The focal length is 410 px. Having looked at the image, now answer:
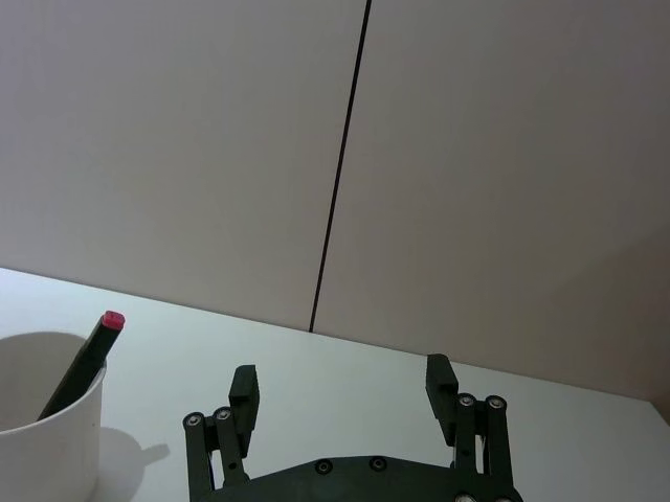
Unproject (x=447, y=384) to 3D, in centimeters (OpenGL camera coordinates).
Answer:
(4.6, -5.2, -16.1)

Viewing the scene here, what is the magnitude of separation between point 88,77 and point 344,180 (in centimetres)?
28.0

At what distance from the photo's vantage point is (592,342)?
1.565 feet

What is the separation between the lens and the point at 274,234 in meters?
0.468

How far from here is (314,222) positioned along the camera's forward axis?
1.492 feet

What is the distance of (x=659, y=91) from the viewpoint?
0.350m

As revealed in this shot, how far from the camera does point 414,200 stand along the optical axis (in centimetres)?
42.8

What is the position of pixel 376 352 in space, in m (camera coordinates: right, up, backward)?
(0.055, -0.125, -0.505)

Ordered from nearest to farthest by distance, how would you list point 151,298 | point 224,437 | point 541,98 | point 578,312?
point 224,437, point 541,98, point 578,312, point 151,298

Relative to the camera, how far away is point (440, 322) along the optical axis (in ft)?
1.620

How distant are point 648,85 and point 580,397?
0.356 metres

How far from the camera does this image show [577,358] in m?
0.490

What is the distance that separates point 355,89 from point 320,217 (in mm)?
136

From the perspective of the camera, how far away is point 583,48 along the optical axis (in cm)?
34.4

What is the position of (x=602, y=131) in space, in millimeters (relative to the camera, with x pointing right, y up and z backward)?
(247, 109, -371)

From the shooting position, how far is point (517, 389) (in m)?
0.494

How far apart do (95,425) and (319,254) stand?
270mm

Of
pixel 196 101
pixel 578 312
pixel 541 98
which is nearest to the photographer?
pixel 541 98

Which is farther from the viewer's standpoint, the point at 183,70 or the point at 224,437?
the point at 183,70

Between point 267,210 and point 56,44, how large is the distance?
262 millimetres

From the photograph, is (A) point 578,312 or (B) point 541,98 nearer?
(B) point 541,98

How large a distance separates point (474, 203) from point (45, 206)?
1.617ft

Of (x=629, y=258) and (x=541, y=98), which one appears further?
(x=629, y=258)
